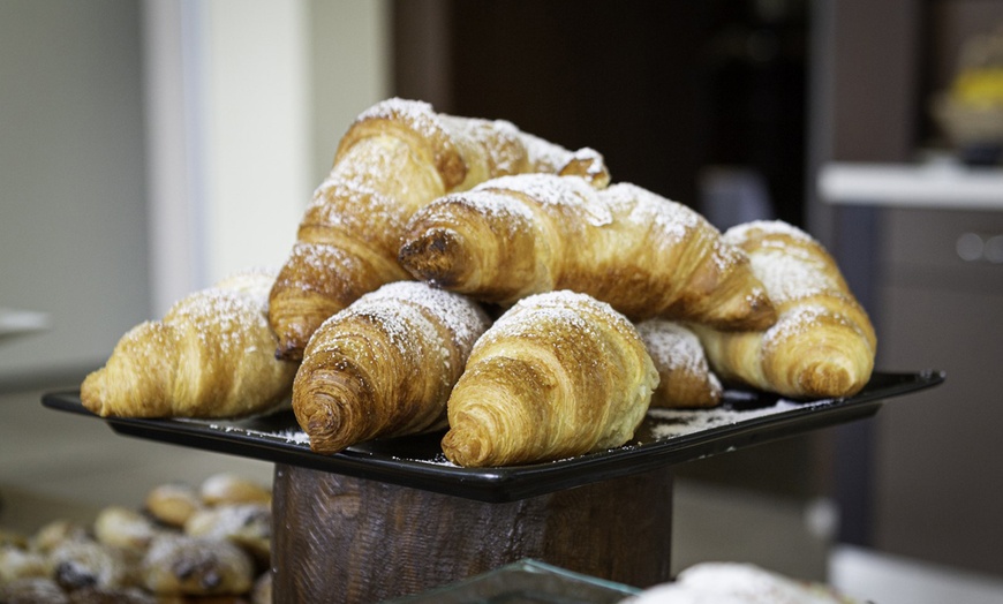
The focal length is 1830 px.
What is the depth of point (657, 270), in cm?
72.2
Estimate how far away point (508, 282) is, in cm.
69.9
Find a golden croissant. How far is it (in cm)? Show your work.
Position in the image: (583, 250)
Endpoints: (410, 223), (763, 288)
Apparent size = √((763 − 410)² + (288 − 223)²) = 359 px
Real size ≈ 14.1 cm
Depth = focal length × real size / apparent size = 1830 × 14.1 / 359 = 71.9 cm
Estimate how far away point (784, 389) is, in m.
0.744
